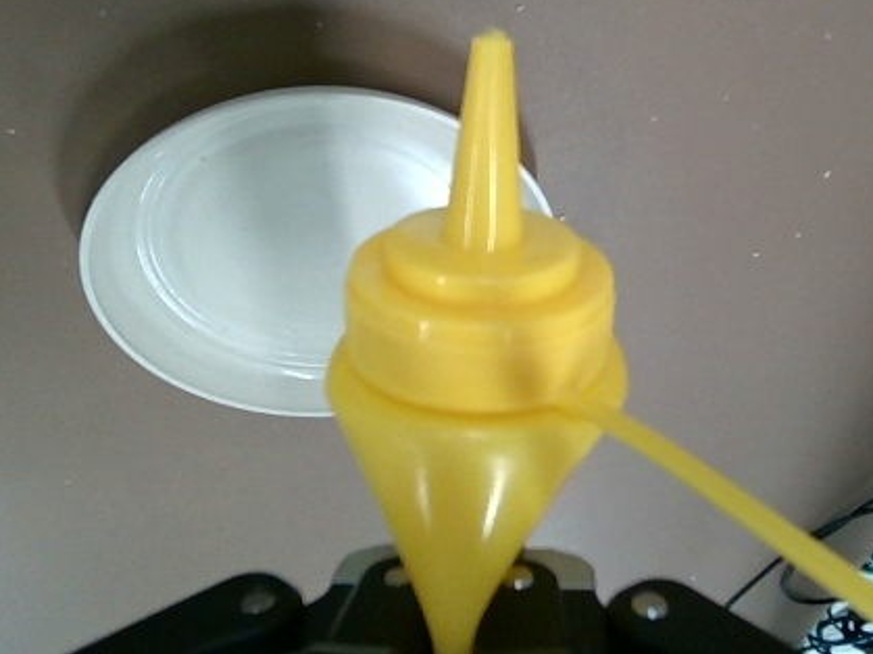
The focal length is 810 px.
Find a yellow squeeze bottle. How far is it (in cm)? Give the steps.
Position in the image: (478, 303)
Opposite edges: (346, 315), (597, 438)
Size in pixels = sqrt((597 - 346)**2 + (438 - 315)**2) = 280 px
Physical size ~ 3.7 cm
Depth = focal length * physical size / size in pixels = 810 * 3.7 / 280 = 10.7 cm
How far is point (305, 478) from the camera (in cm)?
49.7
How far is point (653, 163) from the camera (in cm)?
37.4
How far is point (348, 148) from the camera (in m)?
0.33
